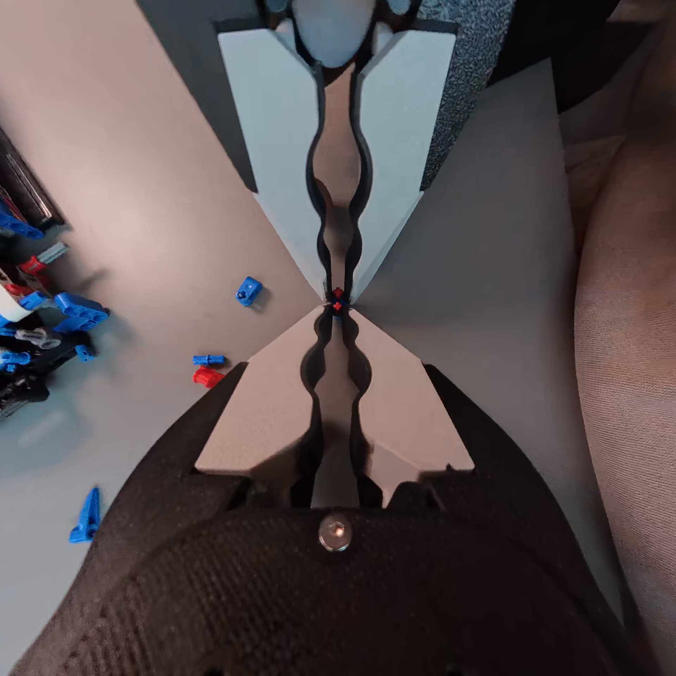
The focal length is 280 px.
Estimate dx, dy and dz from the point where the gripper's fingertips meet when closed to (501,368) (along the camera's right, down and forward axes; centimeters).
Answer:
(8.9, 3.1, 0.2)

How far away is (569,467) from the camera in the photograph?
5.79 inches

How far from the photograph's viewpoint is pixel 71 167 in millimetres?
171

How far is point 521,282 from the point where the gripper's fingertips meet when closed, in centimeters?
10.7

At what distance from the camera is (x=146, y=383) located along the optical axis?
5.98 inches

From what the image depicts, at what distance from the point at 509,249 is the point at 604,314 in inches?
2.24

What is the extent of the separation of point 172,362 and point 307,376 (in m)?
0.099

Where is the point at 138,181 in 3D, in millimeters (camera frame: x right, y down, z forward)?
(-120, -94, 170)

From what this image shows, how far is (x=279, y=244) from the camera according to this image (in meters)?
0.165

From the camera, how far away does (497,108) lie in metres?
0.179

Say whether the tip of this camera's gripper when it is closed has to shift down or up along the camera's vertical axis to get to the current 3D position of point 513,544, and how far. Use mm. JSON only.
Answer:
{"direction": "down", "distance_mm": 52}

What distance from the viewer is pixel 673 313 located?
115 millimetres

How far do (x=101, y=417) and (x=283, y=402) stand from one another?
13.0 centimetres

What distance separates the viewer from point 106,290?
160 millimetres

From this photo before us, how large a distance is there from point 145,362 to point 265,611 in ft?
0.488

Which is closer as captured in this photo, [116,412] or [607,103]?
[116,412]

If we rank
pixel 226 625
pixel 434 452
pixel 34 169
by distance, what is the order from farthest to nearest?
pixel 34 169 > pixel 434 452 > pixel 226 625

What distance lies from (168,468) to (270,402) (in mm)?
28

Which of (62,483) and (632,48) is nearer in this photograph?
(62,483)

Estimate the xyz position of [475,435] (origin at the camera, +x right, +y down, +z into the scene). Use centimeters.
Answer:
(3.5, 2.5, 7.2)

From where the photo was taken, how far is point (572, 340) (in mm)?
157

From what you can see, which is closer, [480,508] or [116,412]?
[480,508]

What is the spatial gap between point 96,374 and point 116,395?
0.016m

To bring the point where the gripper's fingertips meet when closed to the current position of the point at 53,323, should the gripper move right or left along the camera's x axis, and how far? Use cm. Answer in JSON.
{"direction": "left", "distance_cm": 15.5}

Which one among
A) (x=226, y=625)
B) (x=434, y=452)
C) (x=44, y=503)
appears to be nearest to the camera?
(x=226, y=625)

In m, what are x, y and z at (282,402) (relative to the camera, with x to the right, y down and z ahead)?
(-0.016, 0.018, 0.081)

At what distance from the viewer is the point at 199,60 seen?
78mm
